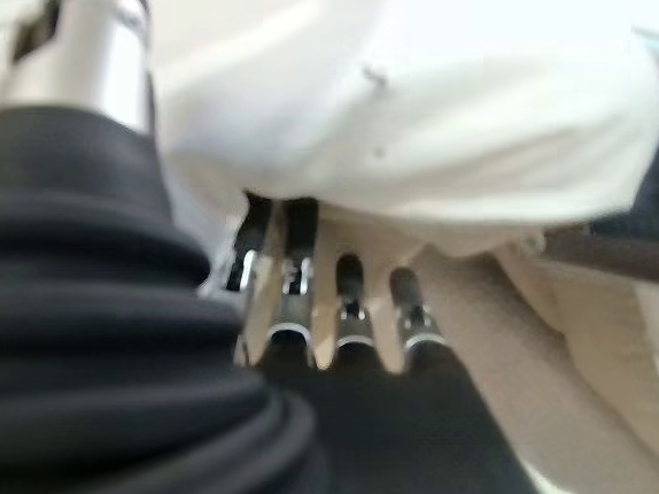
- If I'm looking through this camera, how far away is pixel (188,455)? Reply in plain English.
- Pixel (188,455) sits about 2 inches away.
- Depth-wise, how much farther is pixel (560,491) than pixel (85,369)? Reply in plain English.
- 9 inches behind.
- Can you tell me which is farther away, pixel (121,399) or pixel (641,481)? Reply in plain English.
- Pixel (641,481), by depth.
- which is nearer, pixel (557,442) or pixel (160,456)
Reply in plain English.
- The closer one is pixel (160,456).
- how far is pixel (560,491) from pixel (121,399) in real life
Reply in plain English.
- approx 14 inches
